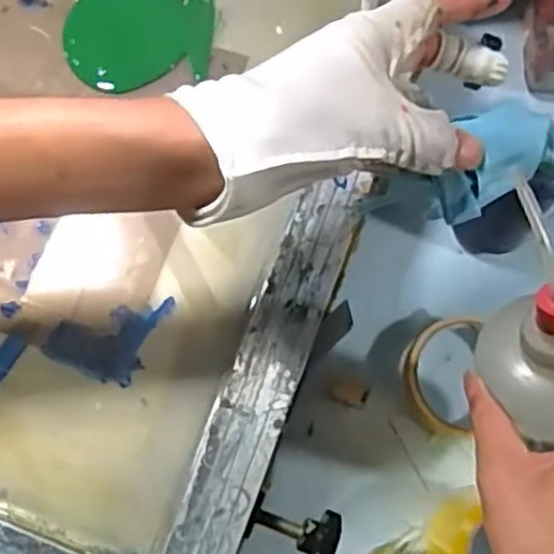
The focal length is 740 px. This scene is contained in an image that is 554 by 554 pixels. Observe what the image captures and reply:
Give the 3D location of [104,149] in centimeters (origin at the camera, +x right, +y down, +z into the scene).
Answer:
(-7.4, -5.4, 30.9)

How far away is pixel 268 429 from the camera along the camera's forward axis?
42.5cm

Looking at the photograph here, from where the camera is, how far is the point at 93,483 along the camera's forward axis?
433 millimetres

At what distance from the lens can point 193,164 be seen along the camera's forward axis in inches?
12.37

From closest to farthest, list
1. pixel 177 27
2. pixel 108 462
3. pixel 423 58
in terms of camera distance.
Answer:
pixel 423 58, pixel 108 462, pixel 177 27

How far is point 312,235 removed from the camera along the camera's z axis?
1.517 ft

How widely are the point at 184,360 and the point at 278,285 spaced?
74mm

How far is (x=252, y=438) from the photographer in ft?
1.38

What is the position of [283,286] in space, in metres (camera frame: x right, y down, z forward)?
(0.002, 0.006, 0.450)

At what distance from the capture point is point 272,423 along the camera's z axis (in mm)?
426

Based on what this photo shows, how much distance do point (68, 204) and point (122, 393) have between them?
6.16 inches

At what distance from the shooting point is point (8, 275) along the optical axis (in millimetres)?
463

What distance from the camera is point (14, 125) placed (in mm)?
304

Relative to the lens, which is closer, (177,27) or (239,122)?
(239,122)

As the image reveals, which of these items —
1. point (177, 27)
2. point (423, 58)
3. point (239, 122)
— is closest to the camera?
point (239, 122)

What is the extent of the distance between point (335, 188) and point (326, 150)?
15.4cm

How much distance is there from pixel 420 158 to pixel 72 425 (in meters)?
0.26

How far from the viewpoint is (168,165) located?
1.030ft

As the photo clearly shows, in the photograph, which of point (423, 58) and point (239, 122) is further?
point (423, 58)

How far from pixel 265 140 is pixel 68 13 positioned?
287 millimetres

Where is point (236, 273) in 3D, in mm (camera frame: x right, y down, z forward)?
(-28, -2, 476)

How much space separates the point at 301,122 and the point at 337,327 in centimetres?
23.0

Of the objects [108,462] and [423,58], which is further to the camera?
[108,462]
